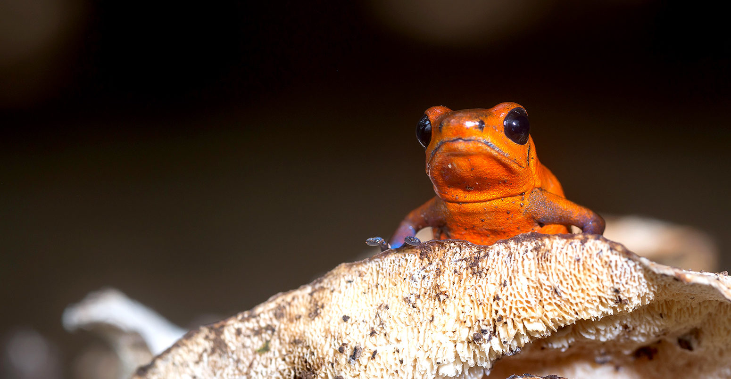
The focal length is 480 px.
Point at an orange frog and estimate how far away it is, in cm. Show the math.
Pixel: (487, 181)
Edges: (417, 137), (602, 227)
Size in the image = sqrt((602 - 417)^2 + (227 - 137)^2) = 206 px
Actual size: about 1.3 cm
Depth = focal length * actual size / size in the image = 480 * 1.3 / 206 = 3.0 cm
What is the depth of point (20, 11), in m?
0.04
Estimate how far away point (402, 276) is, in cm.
2.4
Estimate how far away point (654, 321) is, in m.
0.02
